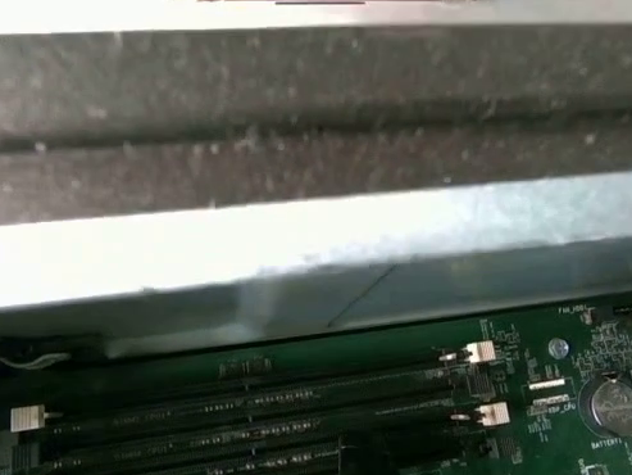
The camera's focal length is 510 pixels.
Prompt: depth of the case wall at (301, 267)
Answer in cm. Return JSON.
Response: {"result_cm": 3.4}

Prompt: Estimate the camera's range to the spot at pixel (531, 353). Answer in cm. Return JSON.
Response: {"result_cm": 19.0}

Prompt: Estimate the true distance between the spot at pixel (492, 8) and the case wall at (301, 267). Answer in cm. Return JSON.
Response: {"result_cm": 27.4}

Prompt: What's the camera depth reading for the spot at pixel (268, 148)? Answer in cm. Return JSON.
Response: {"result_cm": 3.6}

Prompt: Please give distance of the spot at pixel (531, 353) from the spot at pixel (58, 416). Answer in cm. Return JSON.
Response: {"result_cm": 16.6}

Prompt: how about the spot at pixel (462, 387), is it farther than 40 centimetres from the camera
Return JSON.
Response: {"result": false}

